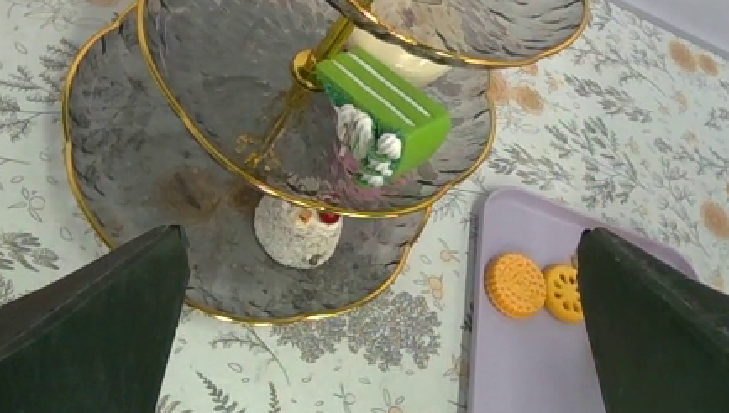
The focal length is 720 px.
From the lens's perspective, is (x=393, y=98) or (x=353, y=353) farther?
(x=353, y=353)

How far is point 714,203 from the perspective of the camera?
682 mm

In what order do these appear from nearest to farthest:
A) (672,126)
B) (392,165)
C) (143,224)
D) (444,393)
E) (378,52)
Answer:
(392,165), (378,52), (143,224), (444,393), (672,126)

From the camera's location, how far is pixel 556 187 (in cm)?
59.9

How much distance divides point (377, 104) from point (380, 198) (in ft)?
0.15

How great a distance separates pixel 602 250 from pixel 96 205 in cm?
35.6

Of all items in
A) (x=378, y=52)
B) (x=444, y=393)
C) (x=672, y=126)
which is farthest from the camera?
(x=672, y=126)

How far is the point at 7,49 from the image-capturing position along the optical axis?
1.456 feet

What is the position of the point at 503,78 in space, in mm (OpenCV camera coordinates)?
(122, -113, 625)

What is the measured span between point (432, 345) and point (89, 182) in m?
0.24

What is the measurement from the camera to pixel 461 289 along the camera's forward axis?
0.51m

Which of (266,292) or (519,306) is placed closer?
(266,292)

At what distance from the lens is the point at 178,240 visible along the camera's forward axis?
0.490 feet

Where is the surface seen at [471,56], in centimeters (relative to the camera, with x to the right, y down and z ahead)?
(4.2, -6.0, 28.1)

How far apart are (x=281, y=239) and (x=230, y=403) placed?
0.321ft

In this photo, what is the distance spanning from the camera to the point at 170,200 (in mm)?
449

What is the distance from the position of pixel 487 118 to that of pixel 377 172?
0.08m

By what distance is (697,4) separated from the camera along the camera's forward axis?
77.2cm

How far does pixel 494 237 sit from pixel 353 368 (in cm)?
15.7

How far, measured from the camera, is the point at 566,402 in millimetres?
510

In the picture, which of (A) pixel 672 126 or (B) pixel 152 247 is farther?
(A) pixel 672 126

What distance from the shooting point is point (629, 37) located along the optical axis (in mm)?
739

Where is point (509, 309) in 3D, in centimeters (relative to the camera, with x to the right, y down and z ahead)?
(10.3, 7.2, 51.0)
